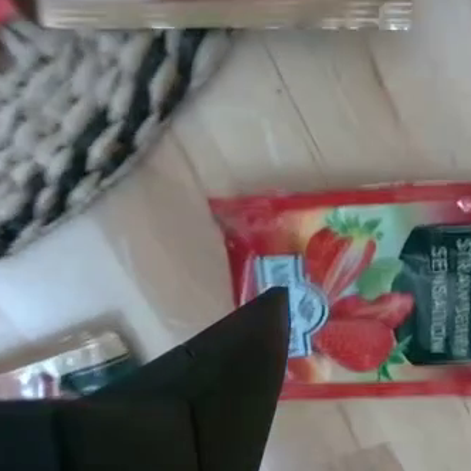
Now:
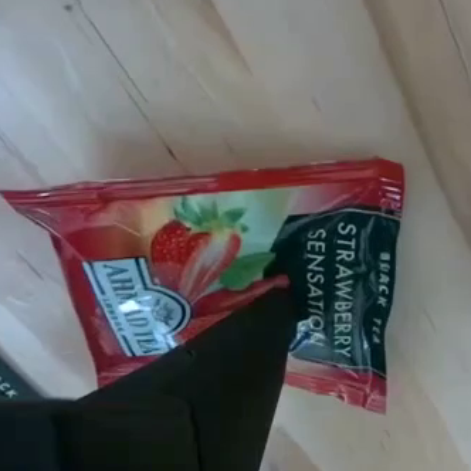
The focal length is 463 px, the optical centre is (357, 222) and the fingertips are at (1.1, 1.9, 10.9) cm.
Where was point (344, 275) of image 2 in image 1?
[462, 281]
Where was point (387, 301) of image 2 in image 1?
out of view
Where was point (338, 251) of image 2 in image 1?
[458, 260]
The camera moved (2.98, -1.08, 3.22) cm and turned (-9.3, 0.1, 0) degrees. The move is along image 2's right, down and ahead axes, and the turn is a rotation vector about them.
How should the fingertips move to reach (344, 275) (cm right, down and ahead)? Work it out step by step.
In image 1: (462, 281)
Lens distortion: small
With the camera's turn undone = (462, 281) rotated by (9.3, -0.1, 0) degrees = (460, 206)
Disparity in x = 460 − 344 = 116 px
Pixels from centre = 460 − 357 = 103 px
Depth = (focal length × move right − pixels from centre × move ahead) / disparity = (463 × 2.98 − 103 × 3.22) / 116 = (1379.74 − 331.66) / 116 = 1048.08 / 116 = 9.0 cm
Right of the camera = (x − centre x) × depth / focal length = (344 − 357) × 9.0 / 463 = -0.3 cm
Down from the camera = (y − centre y) × depth / focal length = (275 − 222) × 9.0 / 463 = 1.0 cm
Offset = (right, down, depth) − fingertips = (-0.3, 1.0, 9.0) − (1.1, 1.9, 10.9) = (-1.4, -0.9, -1.9) cm
Between the fingers? maybe
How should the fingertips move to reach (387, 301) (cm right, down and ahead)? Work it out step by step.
In image 1: out of view, so can't triangulate
Estimated depth ≈ 9.6 cm
Right of the camera = (x − centre x) × depth / focal length = (387 − 357) × 9.6 / 463 = 0.6 cm
Down from the camera = (y − centre y) × depth / focal length = (301 − 222) × 9.6 / 463 = 1.6 cm
Offset = (right, down, depth) − fingertips = (0.6, 1.6, 9.6) − (1.1, 1.9, 10.9) = (-0.5, -0.3, -1.3) cm
Between the fingers? yes
